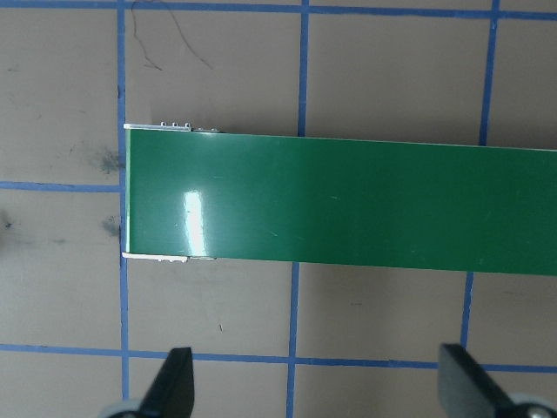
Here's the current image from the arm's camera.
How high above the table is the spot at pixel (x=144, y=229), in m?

0.068 meters

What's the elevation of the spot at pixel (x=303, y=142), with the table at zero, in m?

0.070 meters

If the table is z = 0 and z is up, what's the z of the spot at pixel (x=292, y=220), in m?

0.069 meters

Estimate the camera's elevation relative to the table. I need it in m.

0.548 meters

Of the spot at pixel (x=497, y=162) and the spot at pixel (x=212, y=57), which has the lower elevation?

the spot at pixel (x=212, y=57)

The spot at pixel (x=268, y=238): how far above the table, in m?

0.069 meters

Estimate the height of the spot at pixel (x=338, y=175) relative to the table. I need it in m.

0.069 meters

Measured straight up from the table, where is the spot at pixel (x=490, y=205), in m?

0.068 meters

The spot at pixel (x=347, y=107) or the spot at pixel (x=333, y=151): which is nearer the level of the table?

the spot at pixel (x=347, y=107)

